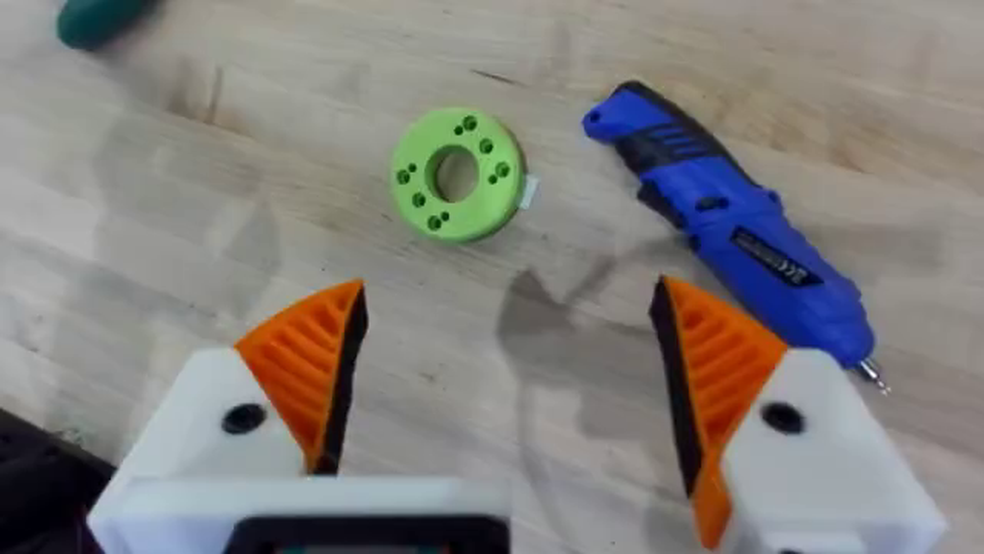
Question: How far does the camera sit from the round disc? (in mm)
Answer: 389 millimetres

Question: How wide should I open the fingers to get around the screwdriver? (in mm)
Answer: 50 millimetres

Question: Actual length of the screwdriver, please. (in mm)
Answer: 226 millimetres

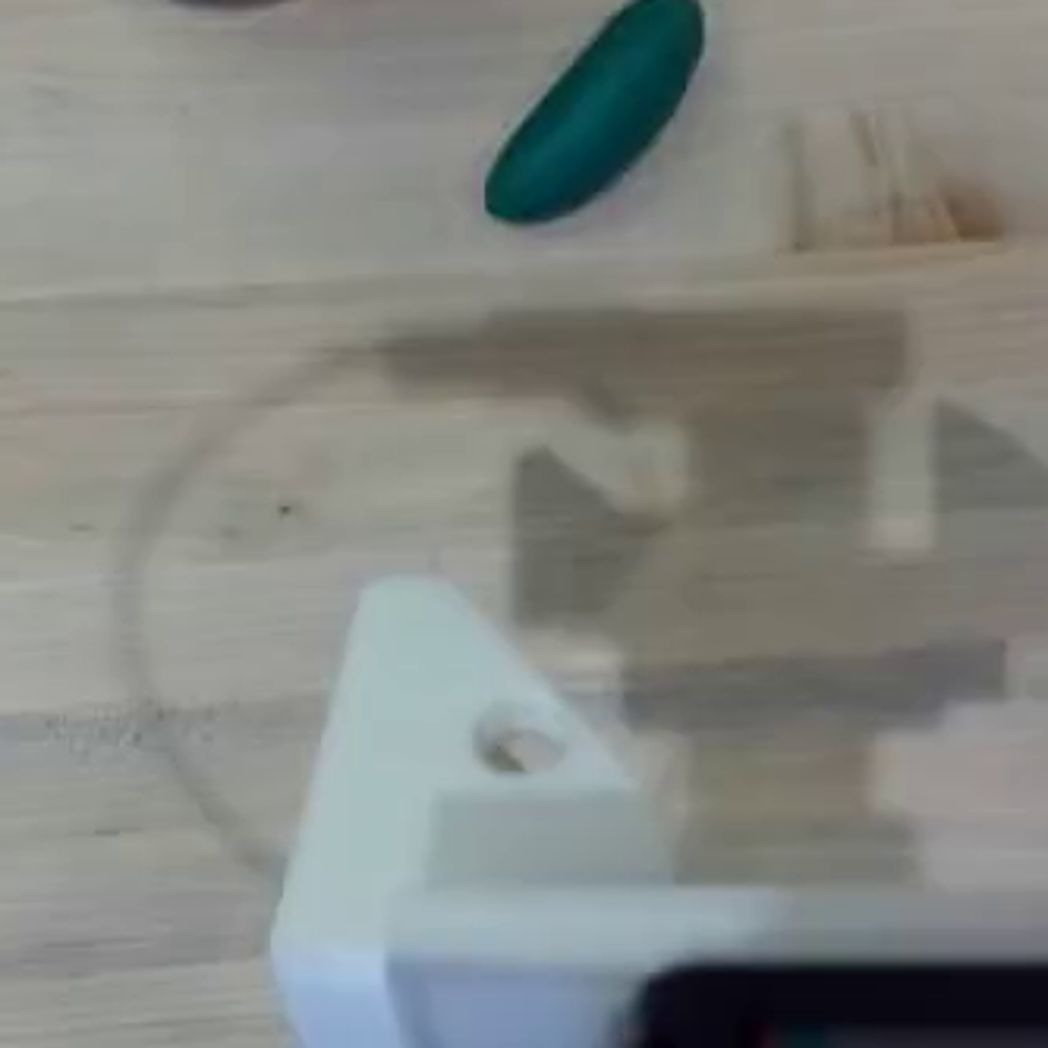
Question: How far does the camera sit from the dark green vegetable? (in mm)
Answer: 373 millimetres

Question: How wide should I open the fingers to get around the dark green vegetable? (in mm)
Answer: 37 millimetres

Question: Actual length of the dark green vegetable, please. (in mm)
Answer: 97 millimetres

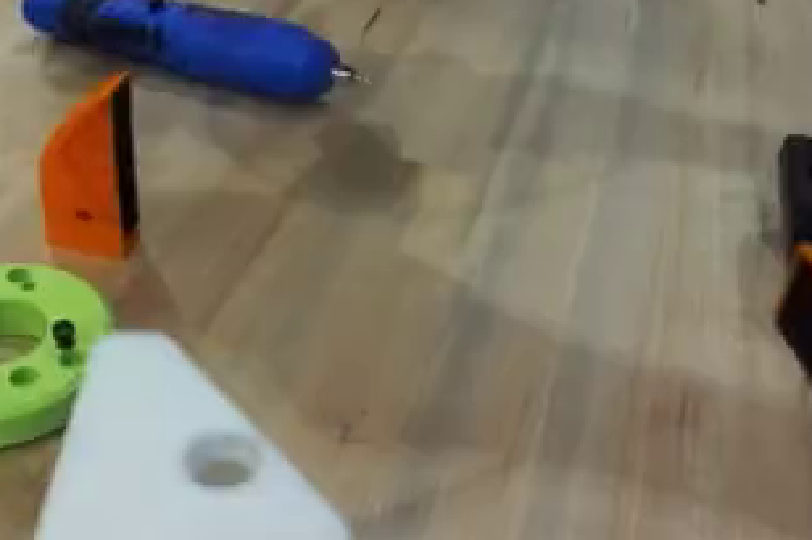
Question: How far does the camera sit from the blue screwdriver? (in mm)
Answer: 571 millimetres

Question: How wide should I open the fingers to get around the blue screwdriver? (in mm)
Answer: 46 millimetres

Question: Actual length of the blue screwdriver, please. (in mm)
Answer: 215 millimetres

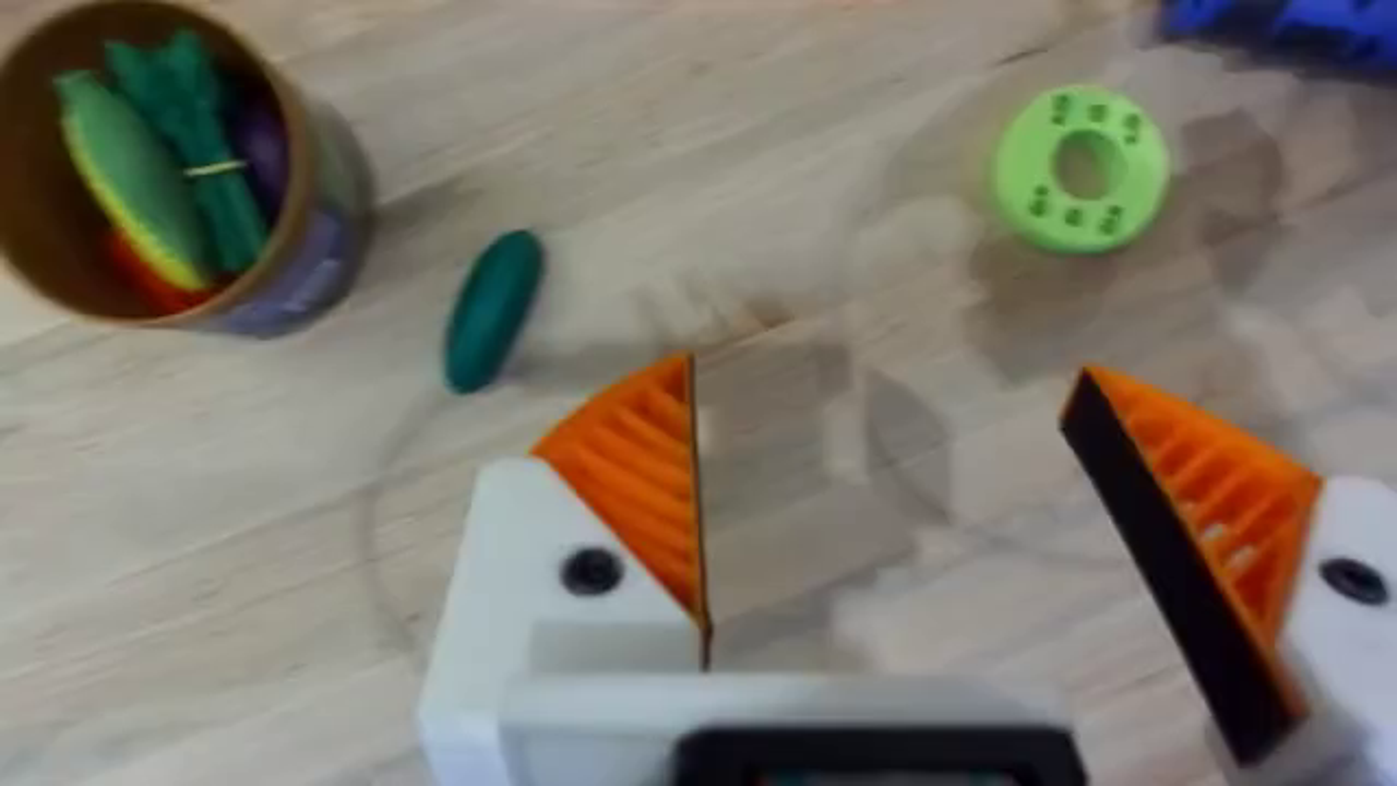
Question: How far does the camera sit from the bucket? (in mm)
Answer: 364 millimetres

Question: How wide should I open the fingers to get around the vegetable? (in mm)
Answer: 36 millimetres

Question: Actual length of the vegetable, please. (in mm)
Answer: 91 millimetres

